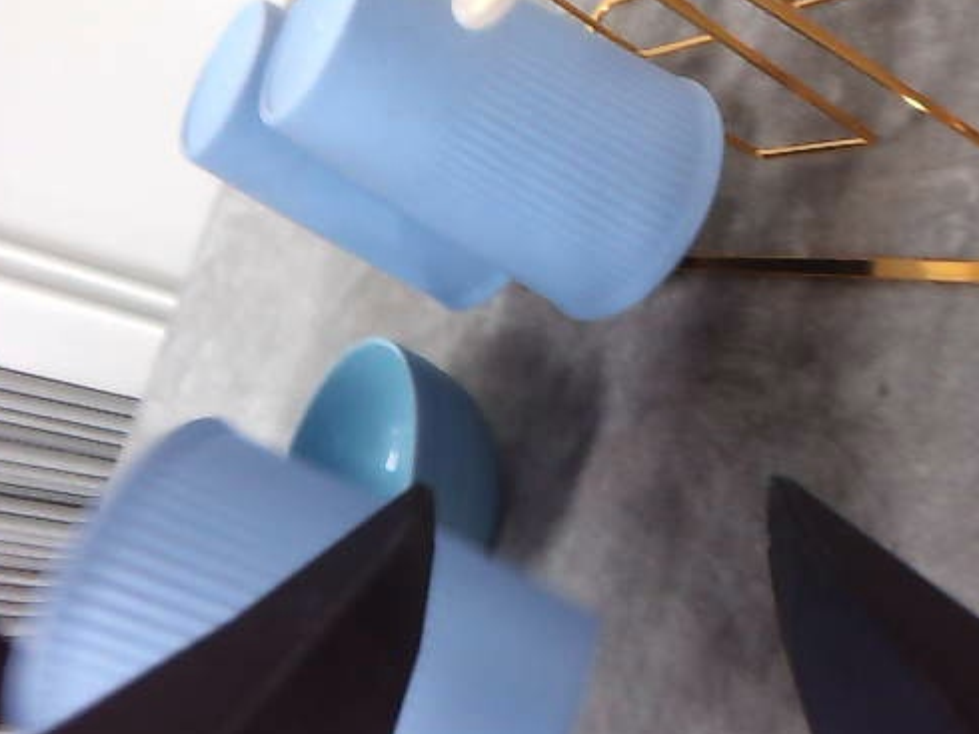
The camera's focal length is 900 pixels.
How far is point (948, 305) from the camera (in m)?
0.232
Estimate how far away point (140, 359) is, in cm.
124.1
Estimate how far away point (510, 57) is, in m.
0.221
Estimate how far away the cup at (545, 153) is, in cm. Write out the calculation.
Physical span ≈ 12.3 cm
Edge pixels: (286, 22), (695, 230)
Apparent span = √((695 - 286)² + (230 - 22)²) = 459 px
Distance = focal length · physical span / apparent span = 900 · 12.3 / 459 = 24.1 cm
